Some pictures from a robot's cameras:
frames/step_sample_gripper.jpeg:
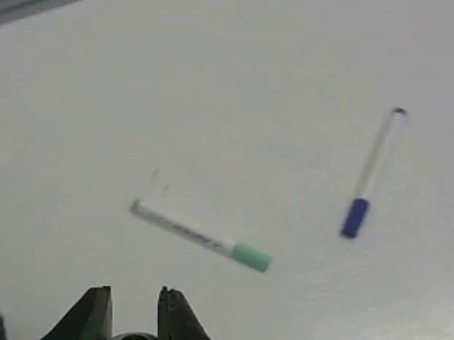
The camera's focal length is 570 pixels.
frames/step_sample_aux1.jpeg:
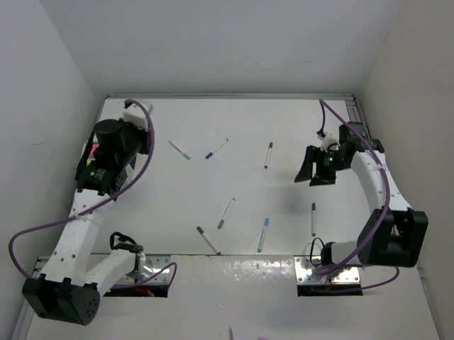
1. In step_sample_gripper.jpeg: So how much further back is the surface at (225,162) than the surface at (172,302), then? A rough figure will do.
14 inches.
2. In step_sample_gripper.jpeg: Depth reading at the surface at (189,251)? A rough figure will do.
18 inches.
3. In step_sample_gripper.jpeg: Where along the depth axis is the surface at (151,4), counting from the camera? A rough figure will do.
23 inches.
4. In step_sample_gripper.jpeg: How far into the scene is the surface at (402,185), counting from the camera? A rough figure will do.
19 inches.
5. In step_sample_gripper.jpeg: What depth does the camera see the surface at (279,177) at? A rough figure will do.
19 inches.
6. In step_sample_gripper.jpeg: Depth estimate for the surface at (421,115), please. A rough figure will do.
20 inches.
